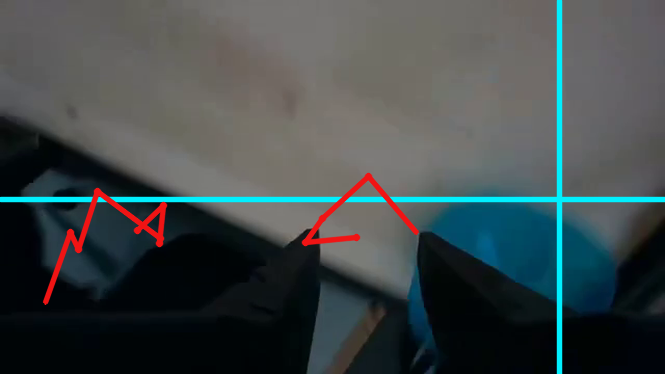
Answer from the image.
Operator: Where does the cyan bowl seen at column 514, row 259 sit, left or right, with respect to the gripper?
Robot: right
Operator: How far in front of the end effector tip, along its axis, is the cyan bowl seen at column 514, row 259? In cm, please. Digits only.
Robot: 9.7
